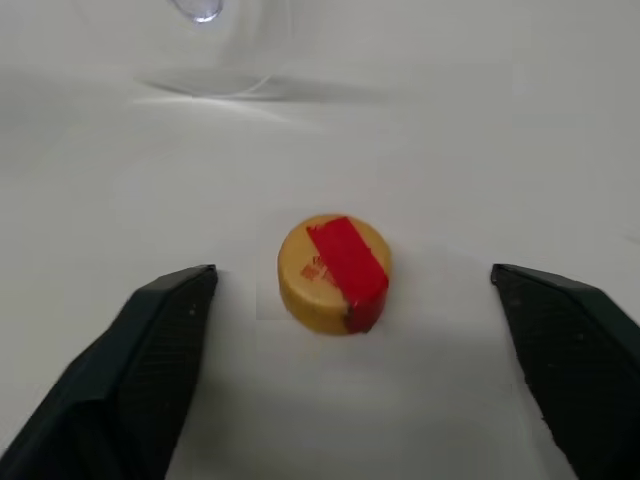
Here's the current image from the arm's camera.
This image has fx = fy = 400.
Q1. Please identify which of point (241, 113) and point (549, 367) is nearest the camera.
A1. point (549, 367)

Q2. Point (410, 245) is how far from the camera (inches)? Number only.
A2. 4.2

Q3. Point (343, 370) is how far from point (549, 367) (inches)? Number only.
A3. 1.7

